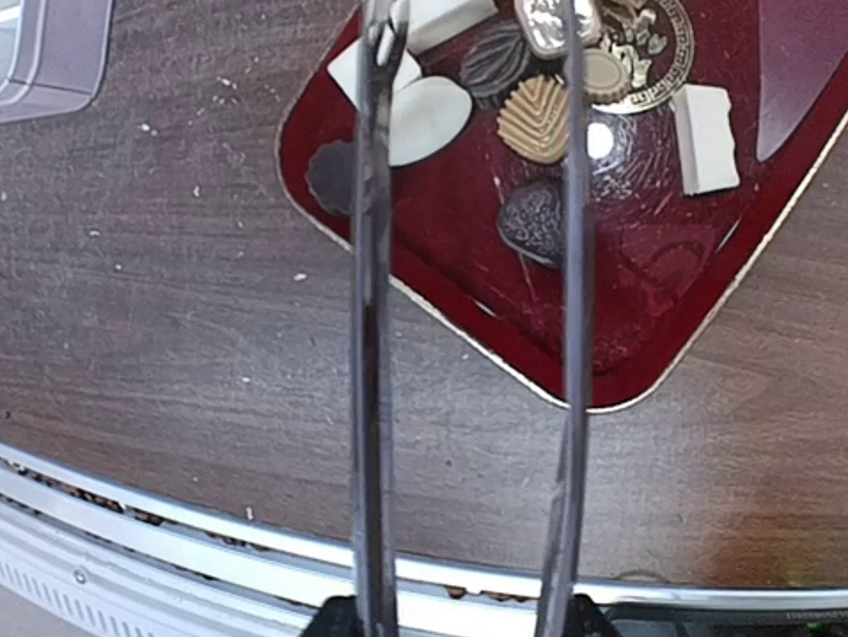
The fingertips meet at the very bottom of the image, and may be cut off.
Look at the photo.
In which lateral direction, left or right, does the red tray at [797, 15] sit relative to the gripper?
A. left
B. right
Answer:
B
Quick one: lateral offset from the jaws to the chocolate at [497, 62]?
Answer:
right by 0.015 metres
How far does the TCP still need to travel forward to reach the level of the red tray?
A. 0.095 metres
B. 0.147 metres
Answer:
B
how far do I still have to push forward to be even with the chocolate at [497, 62]
A. 0.150 metres
B. 0.237 metres
Answer:
A
